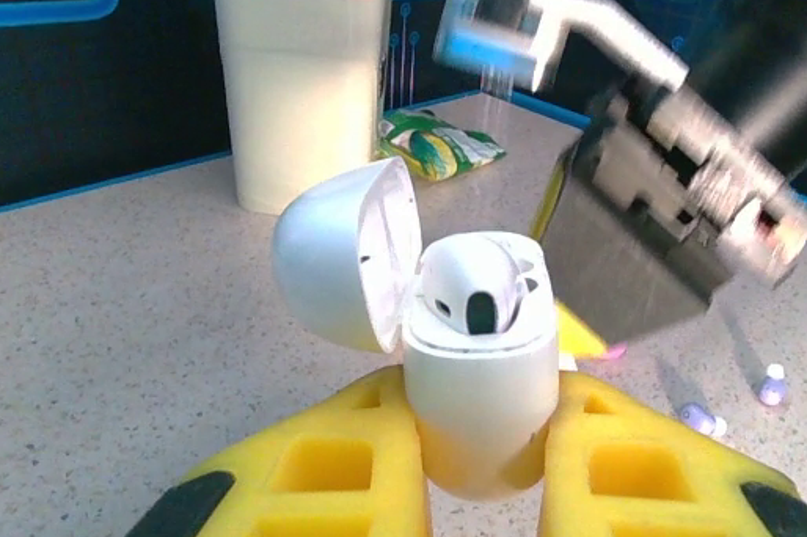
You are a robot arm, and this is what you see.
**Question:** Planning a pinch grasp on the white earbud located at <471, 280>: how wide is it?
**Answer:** Approximately 0.015 metres

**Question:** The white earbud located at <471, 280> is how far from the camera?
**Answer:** Approximately 0.081 metres

